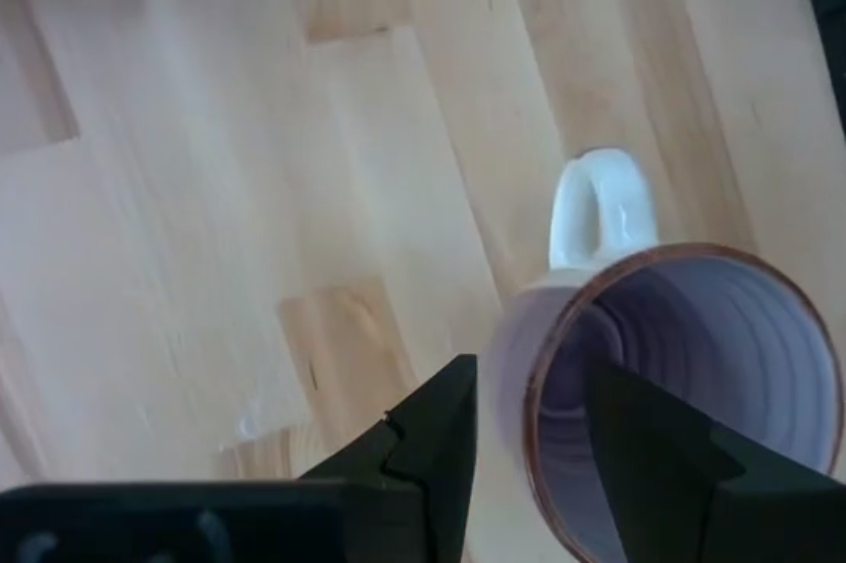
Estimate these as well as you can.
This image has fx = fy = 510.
Question: Would a 110 millimetres advance of the TCP along its approach vector fall short of the pale handle at (598, 205)? True or false?
Answer: false

Question: In the image from the wrist camera, what shift lines the gripper up on the pale handle at (598, 205)? Give it in millimeters.
Answer: 22 millimetres right; 27 millimetres up

